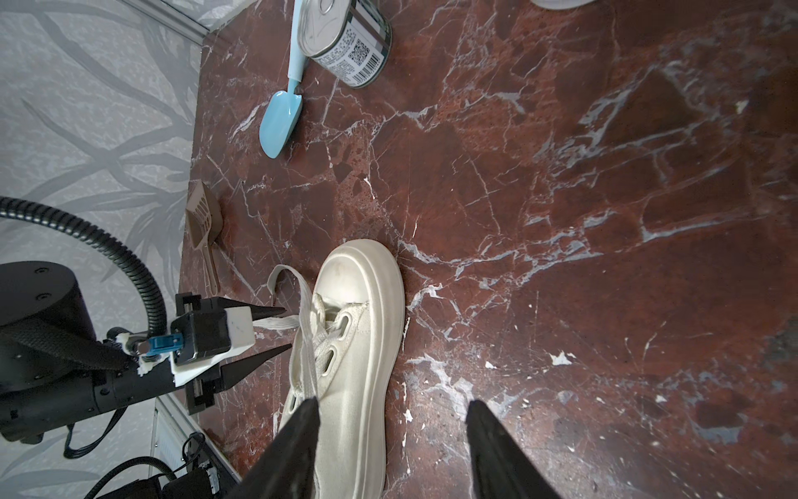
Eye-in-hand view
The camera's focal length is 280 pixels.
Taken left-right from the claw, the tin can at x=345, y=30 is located 4 centimetres left.
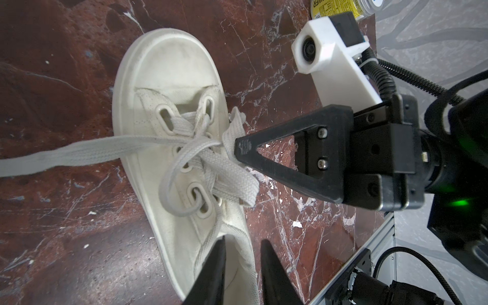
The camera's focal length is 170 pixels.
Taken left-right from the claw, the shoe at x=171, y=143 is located 5 centimetres left.
